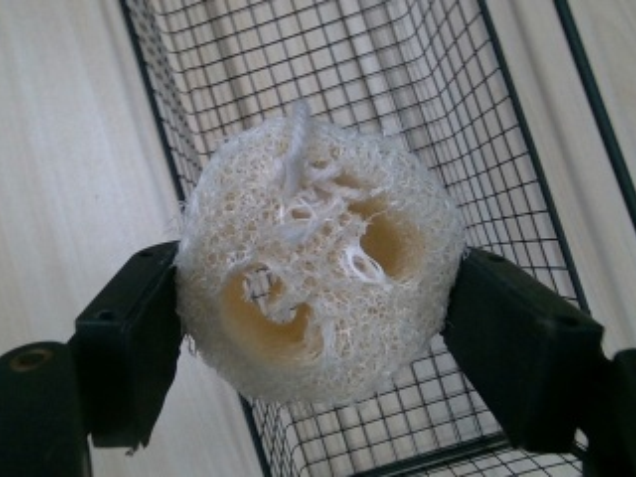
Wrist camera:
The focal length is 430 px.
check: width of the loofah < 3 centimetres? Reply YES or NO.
NO

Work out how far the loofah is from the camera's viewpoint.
about 7.5 centimetres

